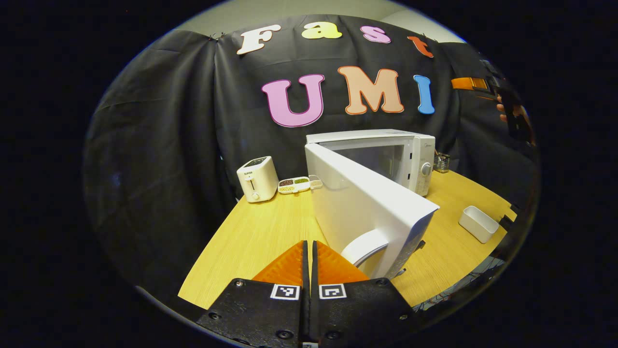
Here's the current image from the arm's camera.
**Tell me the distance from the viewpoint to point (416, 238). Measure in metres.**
0.090 m

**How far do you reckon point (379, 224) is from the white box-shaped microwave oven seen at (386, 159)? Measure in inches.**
19.4 in

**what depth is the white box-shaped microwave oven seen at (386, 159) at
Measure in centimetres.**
52.9 cm

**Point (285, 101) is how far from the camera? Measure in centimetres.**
66.2 cm

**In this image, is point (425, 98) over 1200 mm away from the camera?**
no

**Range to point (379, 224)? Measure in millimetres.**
113 mm

